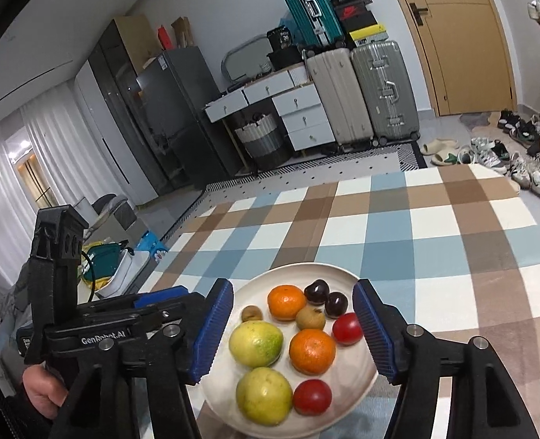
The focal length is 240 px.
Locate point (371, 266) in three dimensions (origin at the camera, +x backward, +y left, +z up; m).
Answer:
(-0.296, -0.135, -0.063)

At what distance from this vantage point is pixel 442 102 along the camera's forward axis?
6.417 feet

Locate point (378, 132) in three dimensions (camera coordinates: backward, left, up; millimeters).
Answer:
(-1809, -915, 756)

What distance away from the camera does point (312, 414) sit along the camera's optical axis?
6.31 inches

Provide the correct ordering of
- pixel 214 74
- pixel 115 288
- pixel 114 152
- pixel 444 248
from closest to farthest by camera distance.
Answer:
pixel 444 248, pixel 115 288, pixel 214 74, pixel 114 152

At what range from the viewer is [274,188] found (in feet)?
6.549

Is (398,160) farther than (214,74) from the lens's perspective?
No

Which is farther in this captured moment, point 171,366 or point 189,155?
point 189,155

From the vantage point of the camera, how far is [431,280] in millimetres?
233

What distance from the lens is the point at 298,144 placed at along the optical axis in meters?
2.230

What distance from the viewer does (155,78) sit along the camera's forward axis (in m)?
2.254

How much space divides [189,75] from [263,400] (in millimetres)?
2983

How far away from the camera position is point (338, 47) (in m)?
1.531

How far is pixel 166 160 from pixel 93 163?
152.5 centimetres

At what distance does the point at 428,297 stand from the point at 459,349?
7.70 inches

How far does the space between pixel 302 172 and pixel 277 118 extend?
28.91 inches

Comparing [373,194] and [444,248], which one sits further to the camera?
[373,194]

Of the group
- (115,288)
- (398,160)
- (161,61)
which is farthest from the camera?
(161,61)

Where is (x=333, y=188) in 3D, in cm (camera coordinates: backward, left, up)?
(-50.8, -13.8, 6.9)

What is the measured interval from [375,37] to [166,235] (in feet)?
8.832

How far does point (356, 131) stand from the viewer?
1.890 metres

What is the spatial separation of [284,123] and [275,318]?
233.4 centimetres

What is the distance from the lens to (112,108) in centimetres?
299.4
